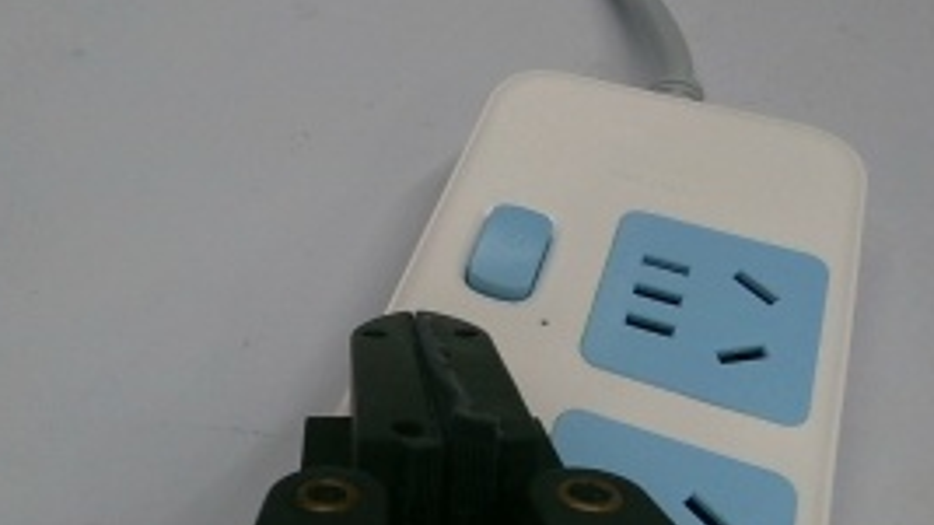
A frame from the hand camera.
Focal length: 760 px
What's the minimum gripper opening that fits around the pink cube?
I'd need a view that shows the pink cube, and this one doesn't.
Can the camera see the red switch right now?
no
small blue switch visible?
yes
